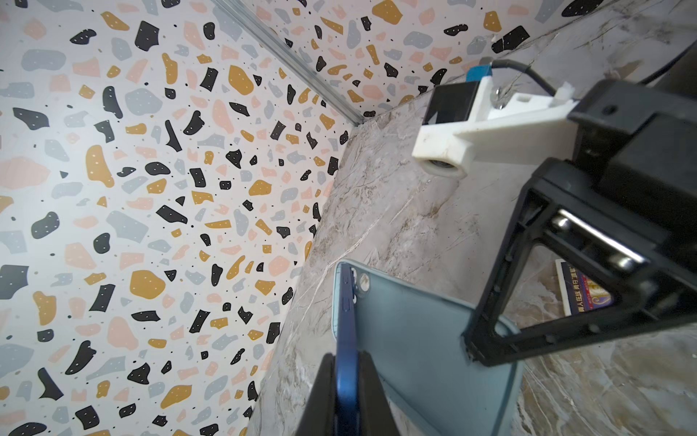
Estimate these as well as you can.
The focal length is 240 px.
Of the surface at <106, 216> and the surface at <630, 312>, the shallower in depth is the surface at <630, 312>.
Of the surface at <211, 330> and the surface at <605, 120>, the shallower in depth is the surface at <605, 120>.
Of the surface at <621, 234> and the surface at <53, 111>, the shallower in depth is the surface at <621, 234>.
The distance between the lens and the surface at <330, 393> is 7.2 centimetres.
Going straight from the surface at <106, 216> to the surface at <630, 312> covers 71.1 centimetres.
